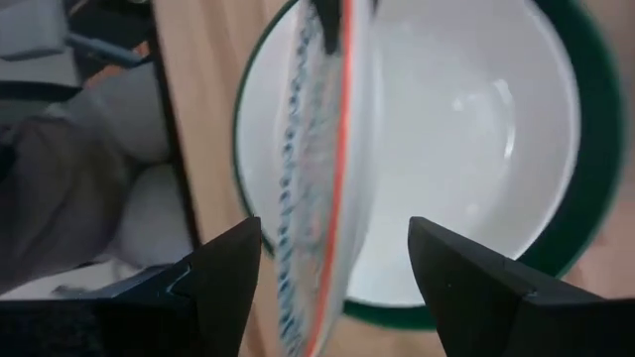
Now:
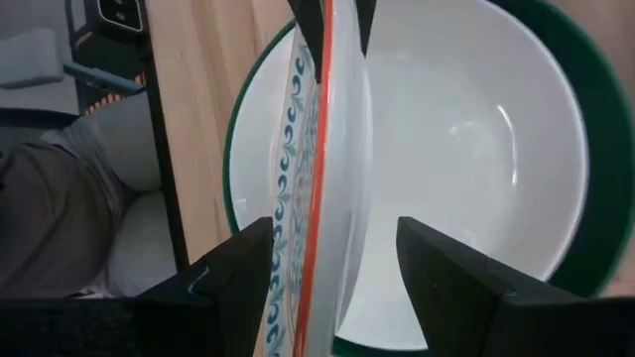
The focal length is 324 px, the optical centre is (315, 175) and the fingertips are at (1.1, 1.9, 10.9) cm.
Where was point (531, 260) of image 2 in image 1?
[521, 225]
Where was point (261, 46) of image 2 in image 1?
[266, 17]
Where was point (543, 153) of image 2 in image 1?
[535, 128]
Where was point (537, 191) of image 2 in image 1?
[528, 164]
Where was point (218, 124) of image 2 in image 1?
[225, 96]
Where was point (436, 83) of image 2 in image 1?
[437, 57]
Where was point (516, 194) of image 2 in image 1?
[509, 165]
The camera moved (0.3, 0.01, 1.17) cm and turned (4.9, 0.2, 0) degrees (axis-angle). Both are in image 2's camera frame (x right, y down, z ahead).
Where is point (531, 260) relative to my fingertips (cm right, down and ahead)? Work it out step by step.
Match in image 1: (521, 225)
Lens distortion: small
With the camera's turn undone = (521, 225) rotated by (-4.9, -0.2, 0) degrees = (523, 254)
Shift in x = 523 − 531 = -8 px, too small to triangulate
Depth by eye ≈ 15.7 cm
Right of the camera ≈ 10.6 cm
Down from the camera ≈ 4.2 cm
From the fingertips = (right, down, depth) − fingertips = (10.6, 4.2, 15.7) − (1.1, 1.9, 10.9) = (9.5, 2.3, 4.8) cm
Is that point where the fingertips would close? no
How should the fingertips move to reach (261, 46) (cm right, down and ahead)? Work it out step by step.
Match in image 1: (266, 17)
Lens distortion: small
With the camera's turn undone = (266, 17) rotated by (-4.9, -0.2, 0) degrees = (267, 50)
Shift in x = 267 − 261 = 6 px, too small to triangulate
Depth by eye ≈ 28.5 cm
Right of the camera ≈ -4.8 cm
Down from the camera ≈ -11.5 cm
From the fingertips = (right, down, depth) − fingertips = (-4.8, -11.5, 28.5) − (1.1, 1.9, 10.9) = (-5.9, -13.4, 17.6) cm
Is that point where the fingertips would close? no
